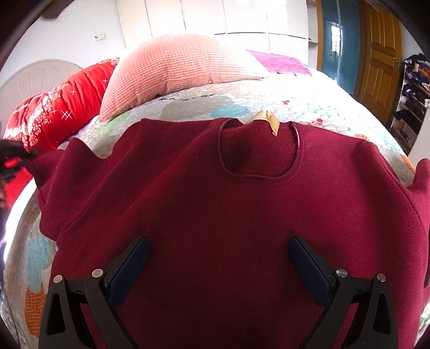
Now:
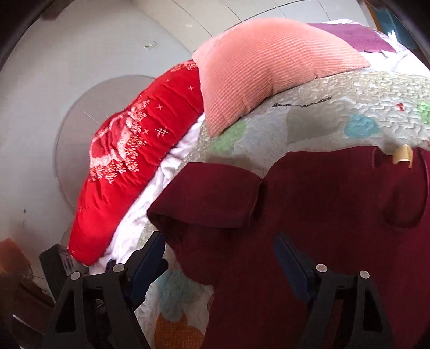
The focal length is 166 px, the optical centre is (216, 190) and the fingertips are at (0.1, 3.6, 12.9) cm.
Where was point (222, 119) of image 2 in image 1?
[113, 105]
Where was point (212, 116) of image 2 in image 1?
[106, 102]
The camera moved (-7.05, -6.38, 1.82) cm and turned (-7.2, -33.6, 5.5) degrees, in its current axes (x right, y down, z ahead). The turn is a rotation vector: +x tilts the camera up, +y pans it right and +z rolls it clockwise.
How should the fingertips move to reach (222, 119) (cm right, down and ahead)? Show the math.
Match in image 1: (113, 105)
Lens distortion: too large to triangulate
Depth by eye: about 31.2 cm
Right of the camera: about 1.4 cm
Down from the camera: about -14.4 cm
From the fingertips = (right, down, depth) - fingertips = (1.4, -14.4, 31.2) - (0.1, 3.6, 12.9) = (1.3, -18.0, 18.3) cm
If I closed now, would that point be between the fingertips? no
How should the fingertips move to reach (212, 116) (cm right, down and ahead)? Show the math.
Match in image 1: (106, 102)
Lens distortion: too large to triangulate
Depth by eye: about 31.6 cm
Right of the camera: about -0.8 cm
Down from the camera: about -15.1 cm
From the fingertips = (right, down, depth) - fingertips = (-0.8, -15.1, 31.6) - (0.1, 3.6, 12.9) = (-0.9, -18.7, 18.7) cm
If I closed now, would that point be between the fingertips? no
